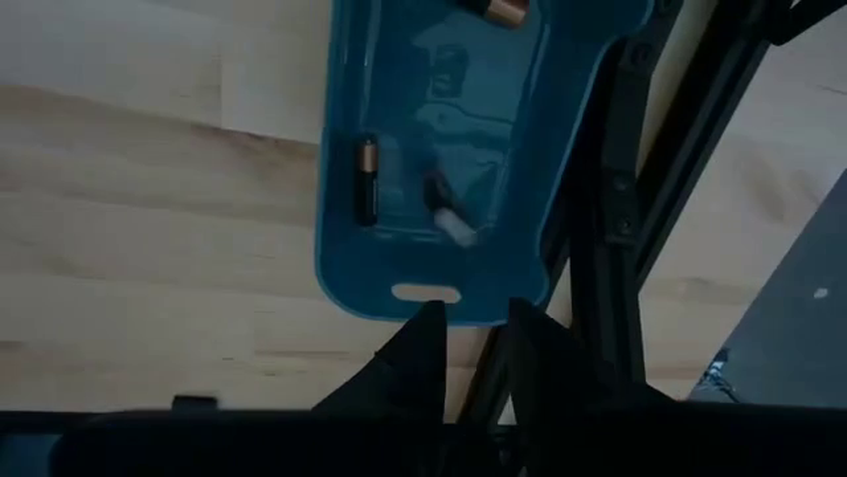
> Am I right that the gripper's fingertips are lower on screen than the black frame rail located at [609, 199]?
Yep.
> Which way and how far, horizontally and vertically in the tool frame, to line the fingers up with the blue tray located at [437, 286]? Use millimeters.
The sideways and vertical offset from the gripper's axis to the blue tray located at [437, 286] is 6 millimeters left and 39 millimeters down.
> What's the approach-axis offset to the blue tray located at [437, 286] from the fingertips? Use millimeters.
Roughly 93 millimeters ahead of the tips.
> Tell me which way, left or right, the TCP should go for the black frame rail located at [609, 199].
Right, as far as I can tell.
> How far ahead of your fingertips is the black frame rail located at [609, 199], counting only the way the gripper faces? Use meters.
The black frame rail located at [609, 199] is 0.079 meters ahead.
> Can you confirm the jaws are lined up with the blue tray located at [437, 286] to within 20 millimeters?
Nope.
